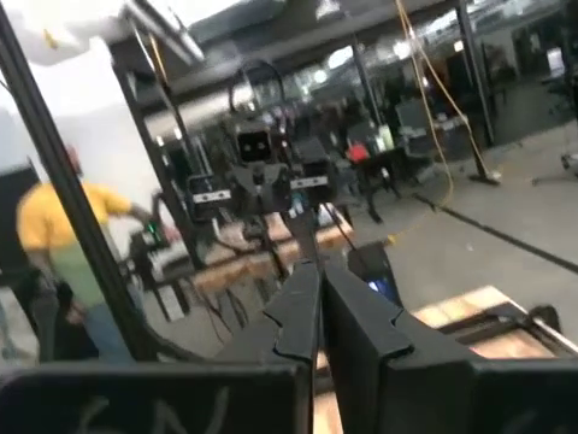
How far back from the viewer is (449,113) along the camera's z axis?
4.66 m

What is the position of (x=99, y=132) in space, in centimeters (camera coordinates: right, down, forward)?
(-165.7, -74.1, 339.5)

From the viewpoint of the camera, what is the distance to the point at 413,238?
3687mm

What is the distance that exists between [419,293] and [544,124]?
3.41 metres

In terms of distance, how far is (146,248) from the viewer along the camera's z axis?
1.95 m

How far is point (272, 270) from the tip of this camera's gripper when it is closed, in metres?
1.67

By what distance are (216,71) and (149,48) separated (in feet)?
3.73

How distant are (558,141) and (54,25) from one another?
544.8 centimetres

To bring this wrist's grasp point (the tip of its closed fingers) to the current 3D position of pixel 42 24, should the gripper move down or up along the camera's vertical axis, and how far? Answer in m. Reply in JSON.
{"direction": "up", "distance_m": 1.239}

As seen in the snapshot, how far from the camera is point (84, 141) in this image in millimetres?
3337

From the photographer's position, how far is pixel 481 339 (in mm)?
777

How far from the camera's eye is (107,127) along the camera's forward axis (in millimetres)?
3428

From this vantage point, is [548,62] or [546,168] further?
[546,168]

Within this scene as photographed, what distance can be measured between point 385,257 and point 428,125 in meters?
2.86

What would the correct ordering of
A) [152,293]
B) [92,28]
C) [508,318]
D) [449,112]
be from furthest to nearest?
[449,112] > [92,28] > [152,293] > [508,318]

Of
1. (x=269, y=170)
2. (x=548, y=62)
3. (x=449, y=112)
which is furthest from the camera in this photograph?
(x=449, y=112)

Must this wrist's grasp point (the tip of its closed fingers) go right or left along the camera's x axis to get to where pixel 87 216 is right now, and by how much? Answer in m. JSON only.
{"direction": "left", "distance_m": 0.362}

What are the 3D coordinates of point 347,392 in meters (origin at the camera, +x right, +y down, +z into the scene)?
(0.012, 0.036, 0.081)

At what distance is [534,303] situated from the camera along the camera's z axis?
7.155 ft

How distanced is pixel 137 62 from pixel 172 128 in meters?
0.81

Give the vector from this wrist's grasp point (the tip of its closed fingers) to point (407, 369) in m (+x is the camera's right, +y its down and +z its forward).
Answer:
(0.006, 0.004, -0.054)

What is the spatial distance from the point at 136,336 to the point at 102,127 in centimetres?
316.0

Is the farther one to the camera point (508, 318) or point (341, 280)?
point (508, 318)

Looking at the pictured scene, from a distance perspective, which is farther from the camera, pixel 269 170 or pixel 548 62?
pixel 548 62

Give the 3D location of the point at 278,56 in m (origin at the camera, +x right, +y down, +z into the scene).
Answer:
(-0.119, -1.863, 4.513)

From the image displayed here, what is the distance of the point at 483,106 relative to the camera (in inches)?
182.96

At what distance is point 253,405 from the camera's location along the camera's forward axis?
3.4 cm
